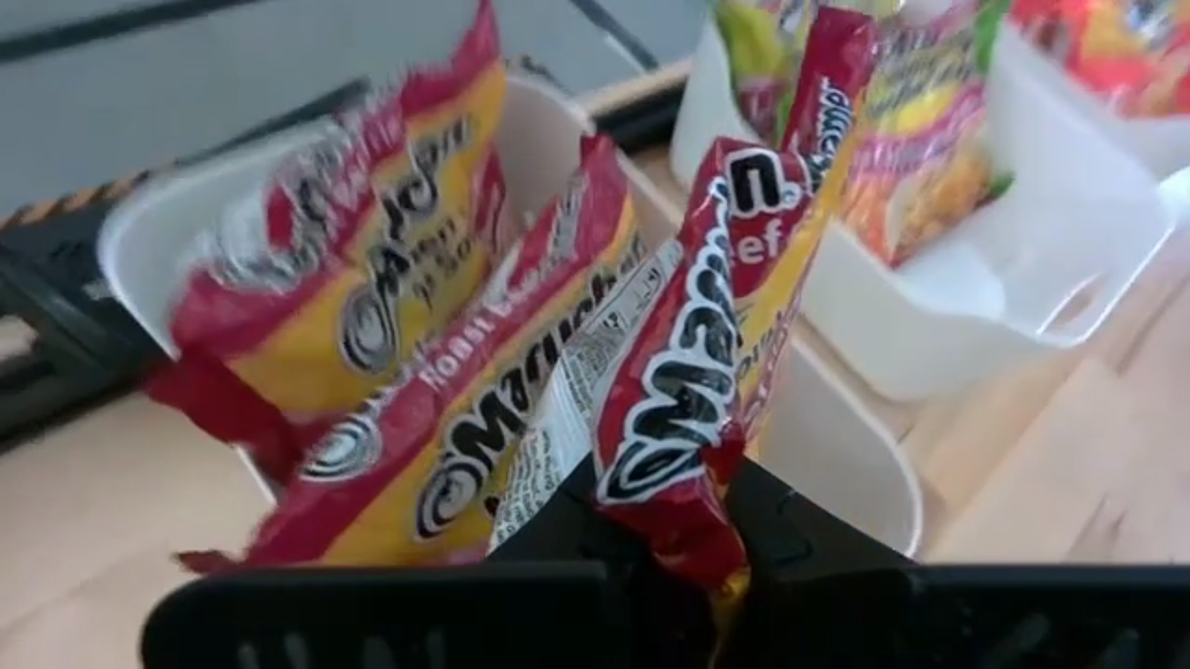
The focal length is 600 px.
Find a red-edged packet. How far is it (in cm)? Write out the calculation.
Pixel: (815, 118)
Edges: (798, 86), (854, 107)
Apparent size = sqrt((854 - 798)**2 + (107 - 86)**2) = 60 px
Actual size ~ 1.1 cm
Distance = focal length * actual size / apparent size = 600 * 1.1 / 60 = 11.0 cm
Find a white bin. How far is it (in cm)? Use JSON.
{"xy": [837, 458], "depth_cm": 18.4}
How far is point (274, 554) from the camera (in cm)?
9.7
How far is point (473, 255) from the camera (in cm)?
18.6
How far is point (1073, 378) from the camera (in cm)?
31.7
